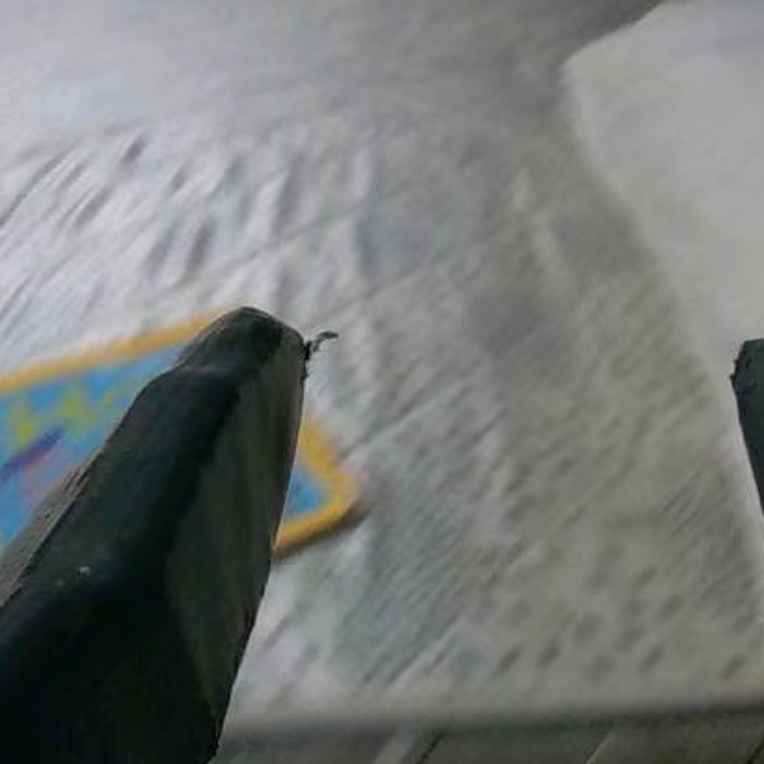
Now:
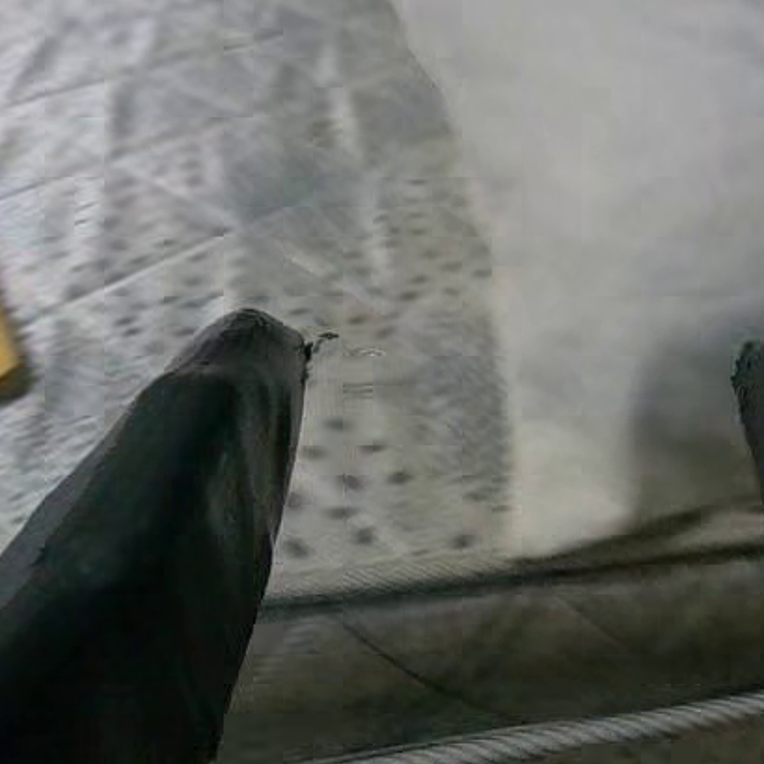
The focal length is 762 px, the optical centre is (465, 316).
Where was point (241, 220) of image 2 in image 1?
[490, 354]
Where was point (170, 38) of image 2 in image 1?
[386, 169]
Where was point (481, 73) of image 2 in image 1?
[699, 232]
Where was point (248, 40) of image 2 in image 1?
[452, 167]
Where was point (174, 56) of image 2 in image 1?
[394, 189]
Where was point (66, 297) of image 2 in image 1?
[372, 428]
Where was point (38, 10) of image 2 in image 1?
[274, 145]
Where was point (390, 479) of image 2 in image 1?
[665, 602]
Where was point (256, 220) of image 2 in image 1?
[502, 354]
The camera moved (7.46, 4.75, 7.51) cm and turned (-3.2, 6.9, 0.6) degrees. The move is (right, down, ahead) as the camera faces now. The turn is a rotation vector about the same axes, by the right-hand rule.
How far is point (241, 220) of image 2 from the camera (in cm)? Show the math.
In image 1: (490, 354)
Lens distortion: small
Corrected for the turn = (490, 354) rotated by (3.2, -6.9, -0.6) degrees = (398, 312)
Shift in x = 398 - 241 = 157 px
Pixels from centre = 398 - 465 = -67 px
Depth = (focal length · move right - pixels from centre · move ahead) / shift = (762 · 7.46 - (-67) · 7.51) / 157 = (5684.52 - (-503.17)) / 157 = 6187.69 / 157 = 39.4 cm
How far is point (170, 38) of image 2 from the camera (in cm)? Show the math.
In image 1: (386, 169)
Lens distortion: small
Corrected for the turn = (386, 169) rotated by (3.2, -6.9, -0.6) degrees = (288, 122)
Shift in x = 288 - 170 = 118 px
Pixels from centre = 288 - 465 = -177 px
Depth = (focal length · move right - pixels from centre · move ahead) / shift = (762 · 7.46 - (-177) · 7.51) / 118 = (5684.52 - (-1329.27)) / 118 = 7013.79 / 118 = 59.4 cm
